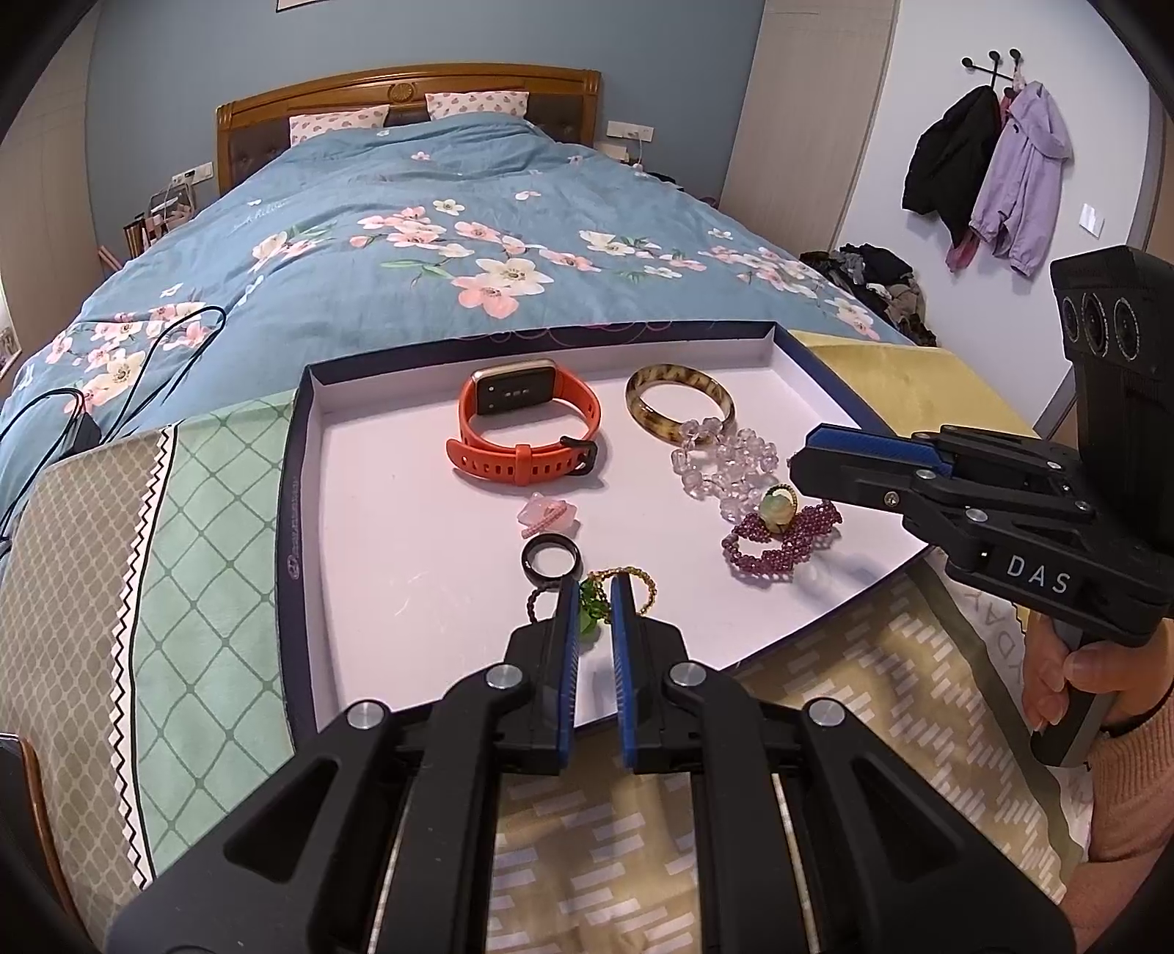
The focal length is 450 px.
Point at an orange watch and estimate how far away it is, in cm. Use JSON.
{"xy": [519, 385], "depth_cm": 21.4}
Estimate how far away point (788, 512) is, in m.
0.189
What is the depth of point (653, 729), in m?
0.070
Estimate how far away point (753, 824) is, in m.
0.044
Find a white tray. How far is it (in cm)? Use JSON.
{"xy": [409, 584], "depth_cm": 15.3}
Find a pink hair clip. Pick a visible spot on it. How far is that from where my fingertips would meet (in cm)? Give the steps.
Where the fingertips would meet: at (591, 590), depth ~ 13.1 cm
Pink hair clip: at (548, 514), depth ~ 17.6 cm
Forward = object depth - fingertip depth = 17.6 - 13.1 = 4.5 cm
Right of the fingertips ~ -1.7 cm
Down from the fingertips ~ -1.8 cm
Total distance = sqrt(forward**2 + right**2 + down**2) = sqrt(4.5**2 + (-1.7)**2 + (-1.8)**2) = 5.1 cm
